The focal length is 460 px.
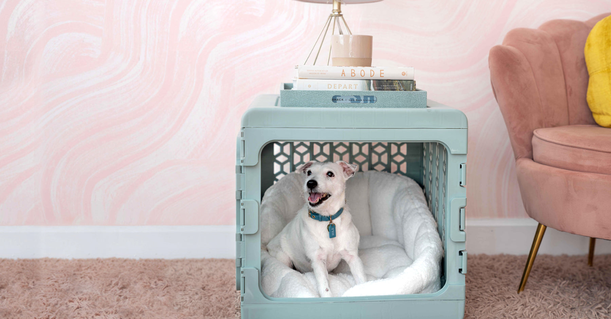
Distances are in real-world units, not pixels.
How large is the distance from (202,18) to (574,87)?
1365 mm

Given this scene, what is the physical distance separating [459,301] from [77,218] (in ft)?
4.84

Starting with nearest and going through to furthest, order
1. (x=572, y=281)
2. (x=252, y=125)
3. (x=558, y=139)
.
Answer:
(x=252, y=125)
(x=558, y=139)
(x=572, y=281)

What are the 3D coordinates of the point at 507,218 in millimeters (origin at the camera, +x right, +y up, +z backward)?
(843, -248, -1903)

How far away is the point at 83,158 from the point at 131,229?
0.33m

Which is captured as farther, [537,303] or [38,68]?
[38,68]

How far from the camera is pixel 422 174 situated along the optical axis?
1609 mm

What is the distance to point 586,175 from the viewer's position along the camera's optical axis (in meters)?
1.23

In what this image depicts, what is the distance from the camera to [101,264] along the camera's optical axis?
5.71 ft

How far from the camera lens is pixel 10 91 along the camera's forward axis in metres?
1.70

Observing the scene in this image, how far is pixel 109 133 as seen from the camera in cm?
176

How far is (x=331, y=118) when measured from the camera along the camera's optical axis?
3.29ft

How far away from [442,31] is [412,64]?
171mm

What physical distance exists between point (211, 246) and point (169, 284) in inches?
12.3

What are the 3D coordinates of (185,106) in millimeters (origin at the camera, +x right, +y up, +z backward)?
(-467, 204, -1771)

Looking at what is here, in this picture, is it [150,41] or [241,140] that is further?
[150,41]

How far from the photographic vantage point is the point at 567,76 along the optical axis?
160 centimetres

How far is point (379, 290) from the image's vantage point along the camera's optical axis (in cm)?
108

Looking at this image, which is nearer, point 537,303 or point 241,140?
point 241,140

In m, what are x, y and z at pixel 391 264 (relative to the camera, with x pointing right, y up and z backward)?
(0.25, -0.31, -1.34)

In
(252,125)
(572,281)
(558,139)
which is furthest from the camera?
(572,281)

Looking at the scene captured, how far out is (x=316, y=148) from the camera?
171cm

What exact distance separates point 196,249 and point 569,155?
1366 mm
